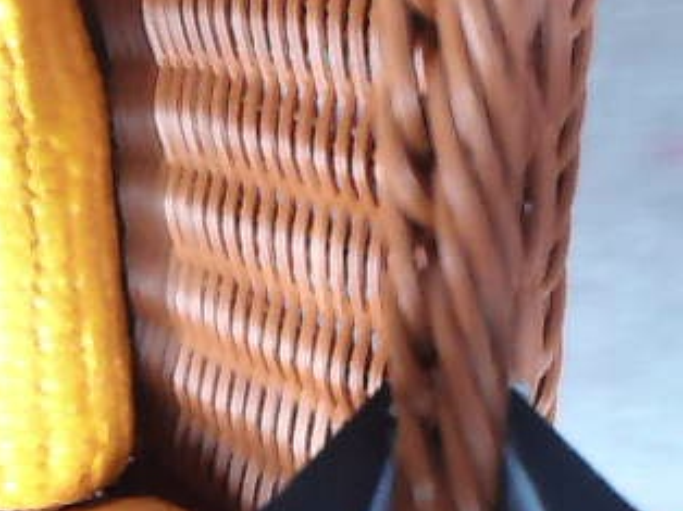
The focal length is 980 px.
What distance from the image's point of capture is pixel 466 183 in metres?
0.104

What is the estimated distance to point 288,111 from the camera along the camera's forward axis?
19.3cm

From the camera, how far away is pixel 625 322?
32.7cm

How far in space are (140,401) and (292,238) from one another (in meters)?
0.070

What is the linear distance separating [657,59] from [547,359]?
190 millimetres

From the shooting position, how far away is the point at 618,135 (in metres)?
0.318

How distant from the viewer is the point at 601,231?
1.070ft

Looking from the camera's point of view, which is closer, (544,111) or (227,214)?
(544,111)

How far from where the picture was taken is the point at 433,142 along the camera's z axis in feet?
0.340

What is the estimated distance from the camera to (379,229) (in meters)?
0.182

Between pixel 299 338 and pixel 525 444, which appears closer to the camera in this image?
pixel 525 444

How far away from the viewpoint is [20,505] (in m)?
0.231

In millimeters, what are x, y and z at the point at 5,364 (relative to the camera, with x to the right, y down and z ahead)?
(-72, 23, 226)

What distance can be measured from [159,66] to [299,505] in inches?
5.53

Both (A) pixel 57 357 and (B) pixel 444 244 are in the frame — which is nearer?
(B) pixel 444 244

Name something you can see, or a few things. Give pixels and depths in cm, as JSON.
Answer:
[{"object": "long bright-yellow corn cob", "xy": [14, 201], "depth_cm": 22.0}]

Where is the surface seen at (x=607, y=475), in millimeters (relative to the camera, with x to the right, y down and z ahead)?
(93, 77, 339)

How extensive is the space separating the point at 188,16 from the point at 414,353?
0.121 metres
